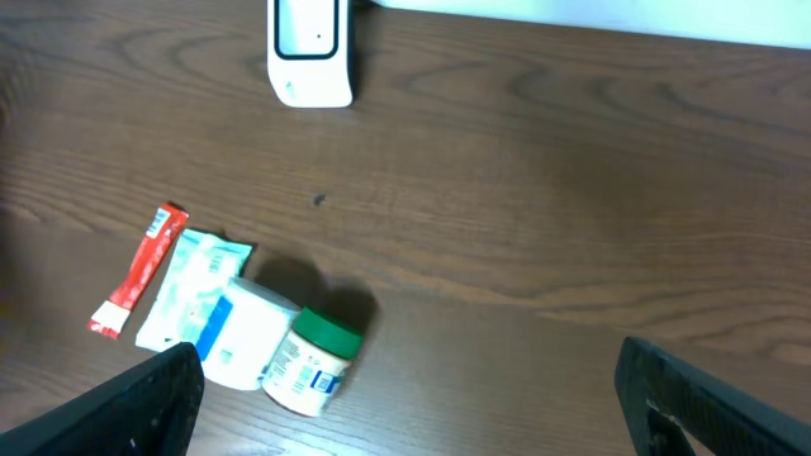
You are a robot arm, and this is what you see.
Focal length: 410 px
1. Counting pixel rows from the top of the image, which of the green lid or the packet at <209, 257> has the higher row index?
(A) the green lid (B) the packet
A
2. A stop to keep the green lid from being shoved away by the gripper should go on which side of the green lid, left or right, in the camera's view?
(A) left (B) right
A
